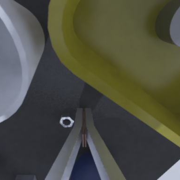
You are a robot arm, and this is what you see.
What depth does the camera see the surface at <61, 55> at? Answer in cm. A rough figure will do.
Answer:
7 cm.
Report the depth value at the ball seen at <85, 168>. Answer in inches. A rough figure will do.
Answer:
6 in.
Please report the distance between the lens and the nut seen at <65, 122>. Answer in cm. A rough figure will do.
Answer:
18 cm.
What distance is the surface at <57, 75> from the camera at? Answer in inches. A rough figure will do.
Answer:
6 in.
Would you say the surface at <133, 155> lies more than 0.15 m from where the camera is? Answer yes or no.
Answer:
Yes.
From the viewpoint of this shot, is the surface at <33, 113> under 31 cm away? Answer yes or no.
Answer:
Yes.
